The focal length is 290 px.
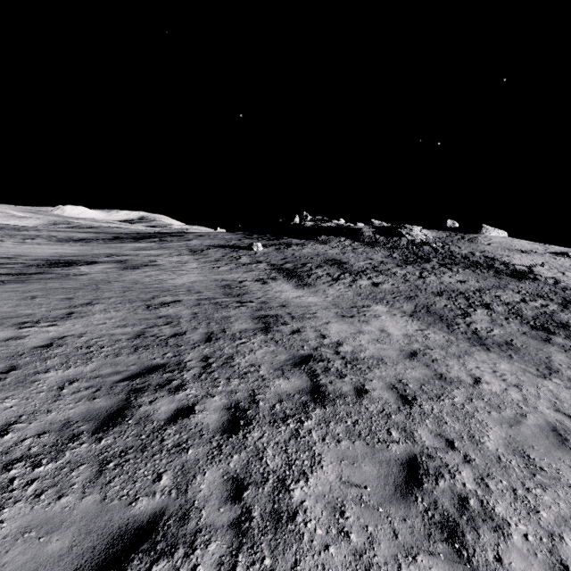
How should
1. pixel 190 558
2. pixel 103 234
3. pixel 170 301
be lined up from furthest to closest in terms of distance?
pixel 103 234
pixel 170 301
pixel 190 558

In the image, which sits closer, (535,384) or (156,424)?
(156,424)

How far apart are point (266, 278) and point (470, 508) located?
18.2 m

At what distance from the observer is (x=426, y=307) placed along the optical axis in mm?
16953

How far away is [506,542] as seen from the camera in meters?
3.74

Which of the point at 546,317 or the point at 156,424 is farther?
the point at 546,317

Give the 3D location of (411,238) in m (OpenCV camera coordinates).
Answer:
(20.58, -7.63, 46.53)

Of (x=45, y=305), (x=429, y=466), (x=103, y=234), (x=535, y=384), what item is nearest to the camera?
(x=429, y=466)

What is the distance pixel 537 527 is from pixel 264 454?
13.0ft

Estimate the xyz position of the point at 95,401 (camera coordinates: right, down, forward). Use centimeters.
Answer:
(-368, 226, 554)

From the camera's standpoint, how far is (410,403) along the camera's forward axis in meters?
6.68

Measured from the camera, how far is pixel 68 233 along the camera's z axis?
45.7 meters

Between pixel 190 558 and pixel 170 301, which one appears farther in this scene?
pixel 170 301

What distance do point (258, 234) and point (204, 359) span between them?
5755 centimetres

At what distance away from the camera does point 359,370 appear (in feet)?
26.7

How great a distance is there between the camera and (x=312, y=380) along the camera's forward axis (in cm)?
725

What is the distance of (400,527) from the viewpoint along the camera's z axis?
376 cm

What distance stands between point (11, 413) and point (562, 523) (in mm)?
8866

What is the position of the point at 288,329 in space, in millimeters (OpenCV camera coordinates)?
(118, 1675, 10828)

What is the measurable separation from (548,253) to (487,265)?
1571 centimetres

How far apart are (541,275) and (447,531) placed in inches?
1324

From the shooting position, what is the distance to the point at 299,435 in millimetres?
5195

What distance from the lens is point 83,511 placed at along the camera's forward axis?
3.48 metres
